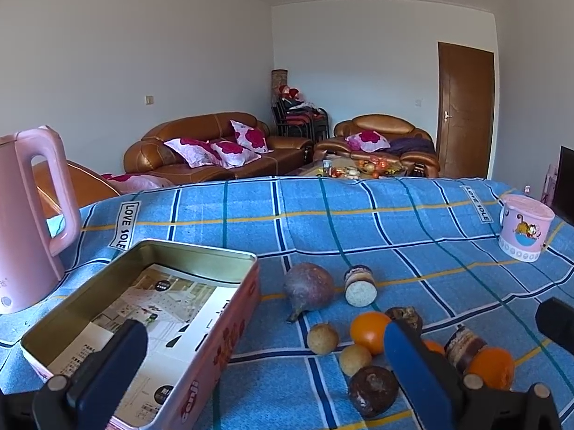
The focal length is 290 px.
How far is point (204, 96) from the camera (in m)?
2.95
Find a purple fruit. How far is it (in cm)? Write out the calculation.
Location: (307, 284)
Opposite edges: (285, 294), (335, 287)
Span in pixels = sqrt((335 - 285)**2 + (294 - 287)**2) = 50 px
Actual span ~ 4.6 cm
Depth = focal length * actual span / span in pixels = 290 * 4.6 / 50 = 26.7 cm
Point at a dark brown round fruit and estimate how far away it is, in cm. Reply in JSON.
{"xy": [374, 387], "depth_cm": 16.2}
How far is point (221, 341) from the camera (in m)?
0.20
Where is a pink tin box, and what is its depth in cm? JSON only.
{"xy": [196, 315], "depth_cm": 26.5}
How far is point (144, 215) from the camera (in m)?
0.41
